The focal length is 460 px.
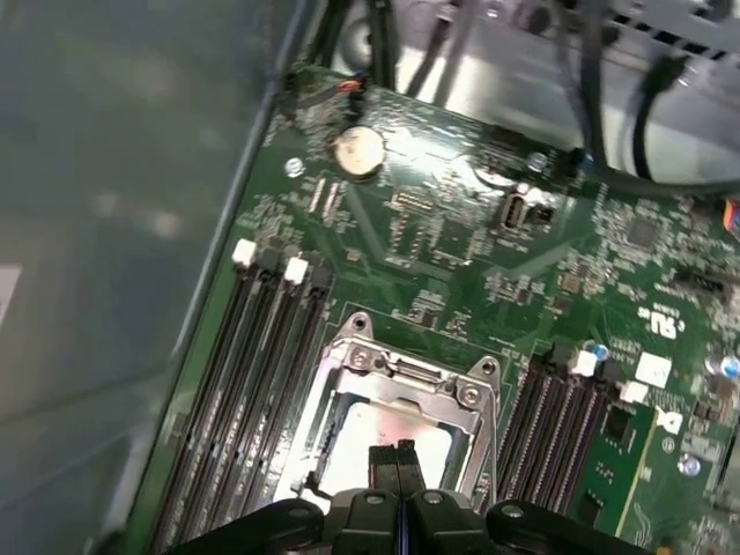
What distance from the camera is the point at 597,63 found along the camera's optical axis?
13.5 cm

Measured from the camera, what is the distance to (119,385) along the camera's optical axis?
0.473 ft

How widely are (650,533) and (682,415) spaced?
0.051 metres

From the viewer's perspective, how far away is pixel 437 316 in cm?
18.9

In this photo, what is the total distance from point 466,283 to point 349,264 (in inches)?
1.92

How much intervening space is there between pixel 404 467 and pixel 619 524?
3.32 inches

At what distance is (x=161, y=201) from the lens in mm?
131

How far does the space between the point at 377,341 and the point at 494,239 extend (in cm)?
6.4

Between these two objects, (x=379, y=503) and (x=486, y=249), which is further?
(x=486, y=249)

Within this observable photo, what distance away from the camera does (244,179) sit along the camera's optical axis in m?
0.189

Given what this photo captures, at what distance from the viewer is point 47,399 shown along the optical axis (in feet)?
0.357

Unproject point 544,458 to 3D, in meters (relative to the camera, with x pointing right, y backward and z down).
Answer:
(0.071, -0.184, 0.071)

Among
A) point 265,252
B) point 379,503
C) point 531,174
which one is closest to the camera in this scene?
point 379,503

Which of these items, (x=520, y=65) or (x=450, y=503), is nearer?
(x=450, y=503)

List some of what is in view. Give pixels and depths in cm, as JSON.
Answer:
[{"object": "cpu cover", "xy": [405, 372], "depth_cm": 18.2}]

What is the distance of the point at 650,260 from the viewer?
7.52 inches

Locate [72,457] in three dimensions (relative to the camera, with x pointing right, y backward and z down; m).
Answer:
(-0.085, -0.130, 0.050)

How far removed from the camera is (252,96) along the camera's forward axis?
172 mm
